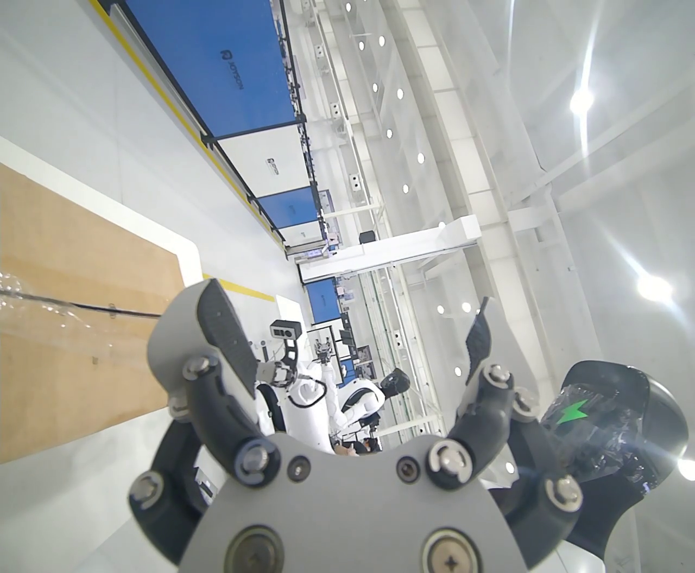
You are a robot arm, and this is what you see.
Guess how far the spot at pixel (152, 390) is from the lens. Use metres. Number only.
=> 0.308
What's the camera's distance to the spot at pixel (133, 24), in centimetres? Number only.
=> 160.7
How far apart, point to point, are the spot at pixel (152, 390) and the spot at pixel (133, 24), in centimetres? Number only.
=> 270.8
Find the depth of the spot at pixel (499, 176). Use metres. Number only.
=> 5.954
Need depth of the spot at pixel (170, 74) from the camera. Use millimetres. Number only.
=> 2032
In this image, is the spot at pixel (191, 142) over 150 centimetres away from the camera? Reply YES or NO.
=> YES
